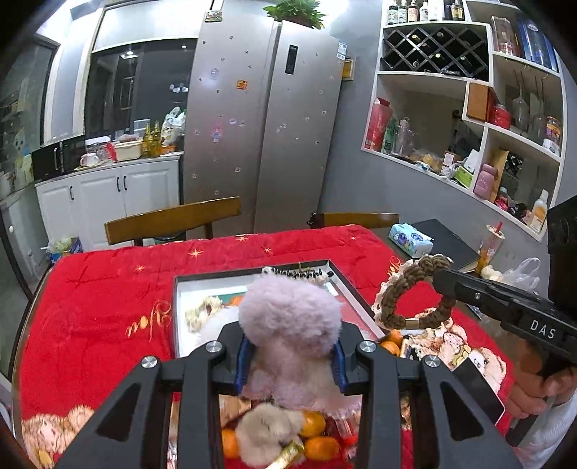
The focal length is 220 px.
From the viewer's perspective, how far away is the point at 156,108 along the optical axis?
130.8cm

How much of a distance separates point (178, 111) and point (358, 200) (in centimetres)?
142.6

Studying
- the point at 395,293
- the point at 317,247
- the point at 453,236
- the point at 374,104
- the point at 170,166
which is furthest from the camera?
the point at 170,166

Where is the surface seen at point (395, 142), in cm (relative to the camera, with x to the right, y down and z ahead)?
(57.9, -57.1, 101.0)

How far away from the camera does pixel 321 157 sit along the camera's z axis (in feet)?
4.393

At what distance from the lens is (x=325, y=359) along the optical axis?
3.41 inches

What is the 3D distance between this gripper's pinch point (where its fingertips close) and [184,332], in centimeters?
25.0

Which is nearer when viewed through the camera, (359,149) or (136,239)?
(136,239)

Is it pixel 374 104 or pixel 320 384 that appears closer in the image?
pixel 320 384

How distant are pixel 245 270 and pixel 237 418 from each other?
0.258 m

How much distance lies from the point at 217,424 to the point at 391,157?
1201 mm

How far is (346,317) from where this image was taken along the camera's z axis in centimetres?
37.4

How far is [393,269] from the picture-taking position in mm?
533

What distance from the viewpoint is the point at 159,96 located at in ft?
4.149

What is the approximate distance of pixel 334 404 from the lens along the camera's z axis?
8.7 cm

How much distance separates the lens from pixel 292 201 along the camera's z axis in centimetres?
142.4

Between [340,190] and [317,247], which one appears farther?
[340,190]

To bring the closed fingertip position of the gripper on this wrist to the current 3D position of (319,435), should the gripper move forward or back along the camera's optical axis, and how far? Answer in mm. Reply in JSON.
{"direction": "forward", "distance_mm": 54}

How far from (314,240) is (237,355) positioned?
53.4cm

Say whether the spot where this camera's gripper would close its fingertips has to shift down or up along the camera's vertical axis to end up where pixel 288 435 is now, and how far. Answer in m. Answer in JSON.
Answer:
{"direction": "down", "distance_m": 0.166}

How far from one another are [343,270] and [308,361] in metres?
0.420

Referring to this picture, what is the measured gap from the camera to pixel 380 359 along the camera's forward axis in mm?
69

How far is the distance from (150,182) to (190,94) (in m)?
0.748

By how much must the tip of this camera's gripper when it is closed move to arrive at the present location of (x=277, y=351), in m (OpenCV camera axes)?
(-0.005, 0.008, -0.047)

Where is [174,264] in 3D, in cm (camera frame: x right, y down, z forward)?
(-24.5, 3.8, 42.7)

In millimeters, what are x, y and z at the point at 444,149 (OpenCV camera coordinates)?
(774, -487, 826)

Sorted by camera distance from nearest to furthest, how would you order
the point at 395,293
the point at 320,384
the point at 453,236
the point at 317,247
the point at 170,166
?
the point at 320,384, the point at 395,293, the point at 317,247, the point at 453,236, the point at 170,166
